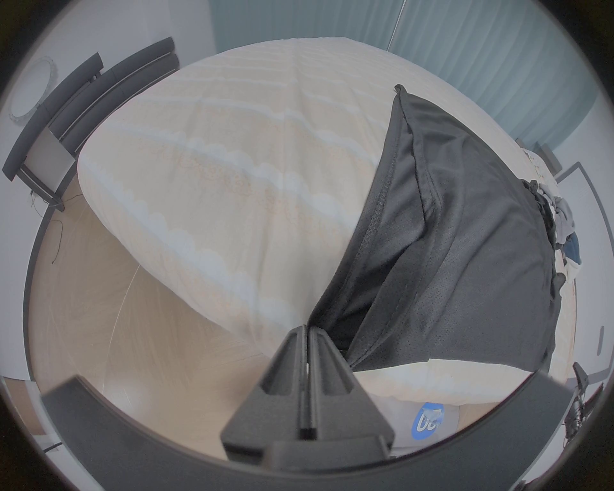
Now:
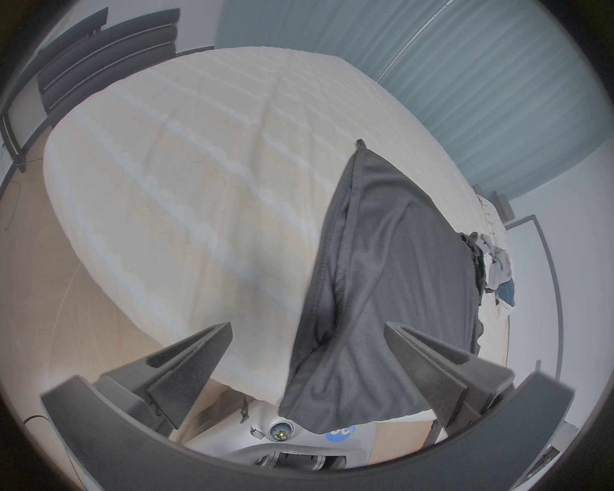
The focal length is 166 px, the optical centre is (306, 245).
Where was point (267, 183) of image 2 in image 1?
[323, 124]
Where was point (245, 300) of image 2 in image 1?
[330, 239]
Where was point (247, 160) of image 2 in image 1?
[295, 110]
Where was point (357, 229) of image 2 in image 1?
[430, 161]
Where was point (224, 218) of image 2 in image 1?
[286, 156]
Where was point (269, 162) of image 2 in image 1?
[319, 109]
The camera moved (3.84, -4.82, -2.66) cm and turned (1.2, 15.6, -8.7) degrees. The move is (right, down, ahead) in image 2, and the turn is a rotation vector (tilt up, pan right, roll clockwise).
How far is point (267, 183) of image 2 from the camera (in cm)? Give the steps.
In image 1: (323, 124)
Lens distortion: too large to triangulate
Depth ≈ 17.4 cm
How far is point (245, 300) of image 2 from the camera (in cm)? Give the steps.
In image 1: (330, 239)
Lens distortion: small
Without the rotation = (330, 239) rotated by (-1.2, -15.6, 8.7) degrees = (285, 243)
Shift in y = 243 - 300 = -57 px
Pixels from centre = 243 - 245 = -2 px
Depth = (focal length × move down - pixels from centre × move ahead) / shift = (166 × (-4.82) - (-2) × (-2.66)) / (-57) = (-800.12 - 5.32) / (-57) = -805.44 / (-57) = 14.1 cm
